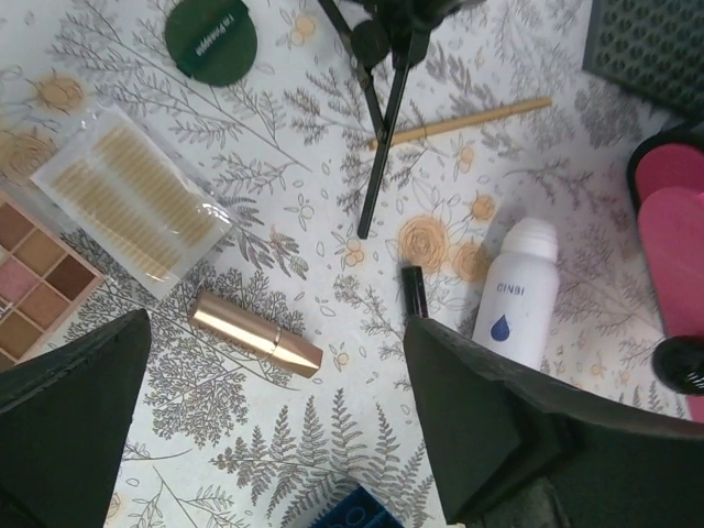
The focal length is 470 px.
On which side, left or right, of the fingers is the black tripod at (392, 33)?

right

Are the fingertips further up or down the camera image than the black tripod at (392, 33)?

down

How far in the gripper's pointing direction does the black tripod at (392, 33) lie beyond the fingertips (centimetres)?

roughly 15.9 centimetres

